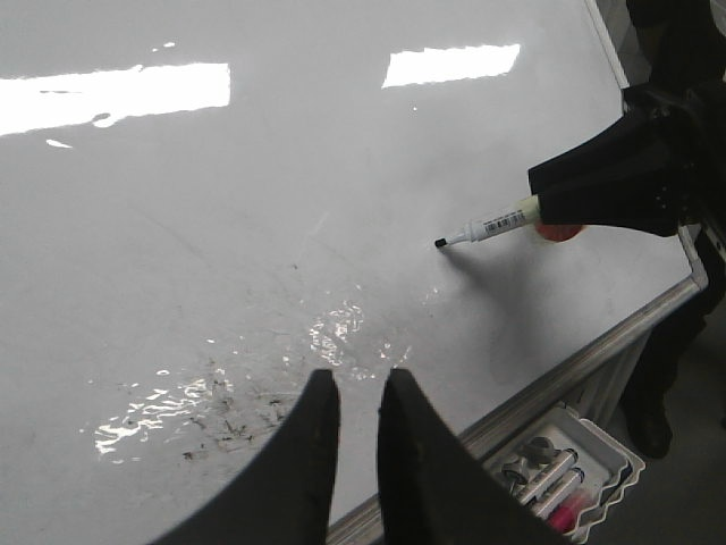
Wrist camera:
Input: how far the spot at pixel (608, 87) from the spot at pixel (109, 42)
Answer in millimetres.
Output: Approximately 474 mm.
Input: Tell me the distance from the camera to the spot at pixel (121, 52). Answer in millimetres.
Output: Approximately 258 mm.
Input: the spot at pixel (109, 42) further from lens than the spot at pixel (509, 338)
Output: No.
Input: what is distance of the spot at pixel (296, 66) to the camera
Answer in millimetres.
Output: Approximately 322 mm.
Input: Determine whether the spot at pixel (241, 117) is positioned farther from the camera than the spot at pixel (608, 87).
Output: No.
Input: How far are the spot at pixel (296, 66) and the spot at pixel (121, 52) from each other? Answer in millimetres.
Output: Approximately 97 mm.
